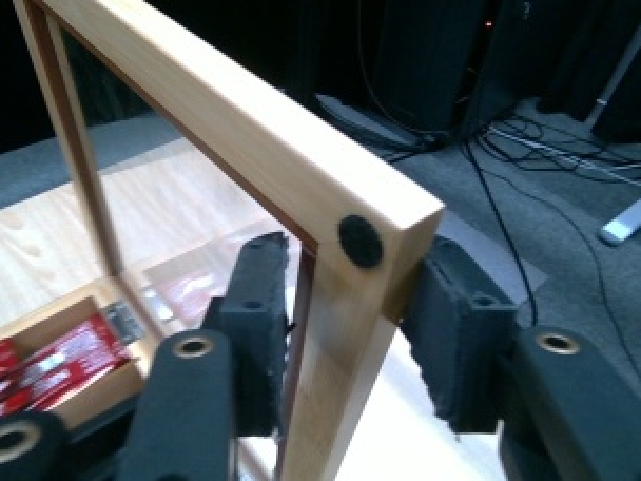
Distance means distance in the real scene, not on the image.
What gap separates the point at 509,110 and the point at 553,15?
413 millimetres

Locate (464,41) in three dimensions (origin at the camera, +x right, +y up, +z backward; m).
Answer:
(0.423, 0.585, -1.346)

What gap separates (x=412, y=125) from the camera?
1633mm

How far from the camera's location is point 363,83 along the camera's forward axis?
160.1cm

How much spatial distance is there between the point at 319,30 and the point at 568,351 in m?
1.505

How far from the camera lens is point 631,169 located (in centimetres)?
172.1

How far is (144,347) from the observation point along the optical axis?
30.2 centimetres

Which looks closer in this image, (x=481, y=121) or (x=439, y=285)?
(x=439, y=285)

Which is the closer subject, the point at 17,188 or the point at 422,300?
the point at 422,300

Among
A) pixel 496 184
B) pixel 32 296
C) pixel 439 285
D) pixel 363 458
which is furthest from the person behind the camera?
pixel 496 184

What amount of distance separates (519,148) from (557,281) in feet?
2.107

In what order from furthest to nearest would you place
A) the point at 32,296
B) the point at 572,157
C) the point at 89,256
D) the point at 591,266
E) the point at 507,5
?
the point at 572,157 → the point at 591,266 → the point at 507,5 → the point at 89,256 → the point at 32,296

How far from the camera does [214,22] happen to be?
1315 millimetres

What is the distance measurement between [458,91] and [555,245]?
1.879 feet

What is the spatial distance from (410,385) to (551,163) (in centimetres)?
160.1

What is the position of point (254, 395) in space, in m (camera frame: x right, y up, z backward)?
(-0.011, -0.026, -0.075)

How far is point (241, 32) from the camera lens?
1386mm

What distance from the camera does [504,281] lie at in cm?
131.8

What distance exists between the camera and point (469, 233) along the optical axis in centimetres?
143.7

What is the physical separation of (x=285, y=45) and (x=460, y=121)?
0.654m

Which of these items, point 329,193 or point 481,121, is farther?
point 481,121

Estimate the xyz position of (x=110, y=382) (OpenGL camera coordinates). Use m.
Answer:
(-0.135, -0.092, -0.292)

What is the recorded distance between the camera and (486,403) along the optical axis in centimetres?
7.8
